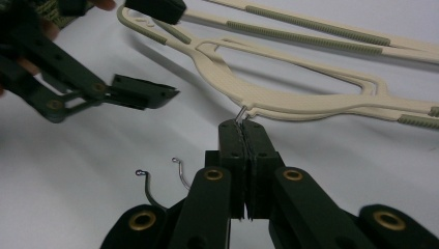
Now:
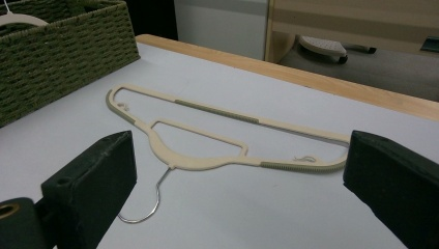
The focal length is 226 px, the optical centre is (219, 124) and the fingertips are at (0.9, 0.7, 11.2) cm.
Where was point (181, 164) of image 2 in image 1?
[266, 102]
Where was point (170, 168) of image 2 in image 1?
[245, 107]
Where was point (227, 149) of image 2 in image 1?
[338, 88]
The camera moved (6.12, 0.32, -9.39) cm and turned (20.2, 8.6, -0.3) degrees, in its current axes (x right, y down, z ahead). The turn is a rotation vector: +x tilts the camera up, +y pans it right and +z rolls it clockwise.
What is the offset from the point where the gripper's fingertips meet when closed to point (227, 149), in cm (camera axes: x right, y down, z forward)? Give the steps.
In image 1: (338, 88)
Lens distortion: small
Corrected for the turn = (338, 88) rotated by (-20.2, -8.6, 0.3) degrees = (298, 169)
Parallax in x = 298 - 227 = 71 px
Pixels from centre = 298 - 219 = 79 px
Depth = (focal length * move right - pixels from centre * move ahead) / parallax = (226 * 6.12 - 79 * (-9.39)) / 71 = (1383.12 - (-741.81)) / 71 = 2124.93 / 71 = 29.9 cm
Right of the camera = (x - centre x) * depth / focal length = (227 - 219) * 29.9 / 226 = 1.1 cm
Down from the camera = (y - centre y) * depth / focal length = (149 - 124) * 29.9 / 226 = 3.3 cm
From the fingertips = (right, down, depth) - fingertips = (1.1, 3.3, 29.9) - (0.9, 0.7, 11.2) = (0.2, 2.6, 18.7) cm
Would closing now pinch that exact spot? no
